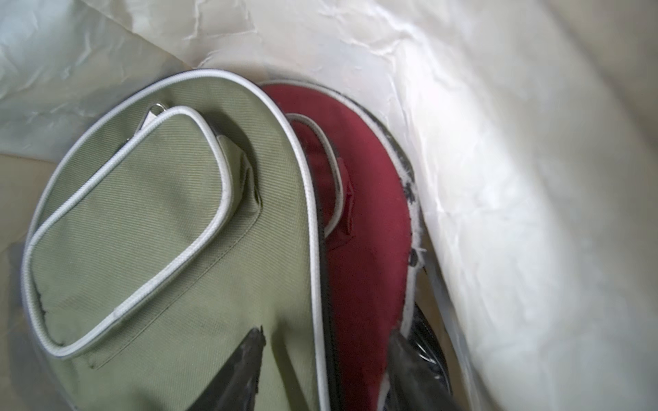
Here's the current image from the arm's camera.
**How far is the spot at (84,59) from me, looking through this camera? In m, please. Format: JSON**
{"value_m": 0.120}

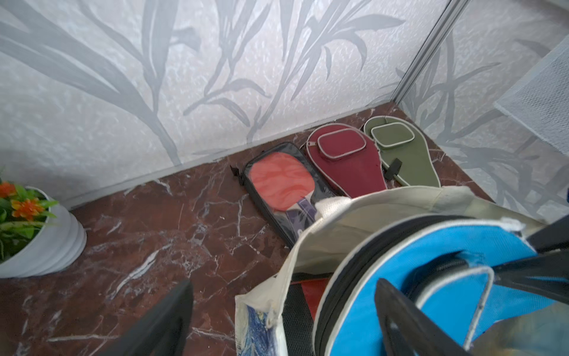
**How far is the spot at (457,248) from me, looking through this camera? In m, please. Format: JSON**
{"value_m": 0.147}

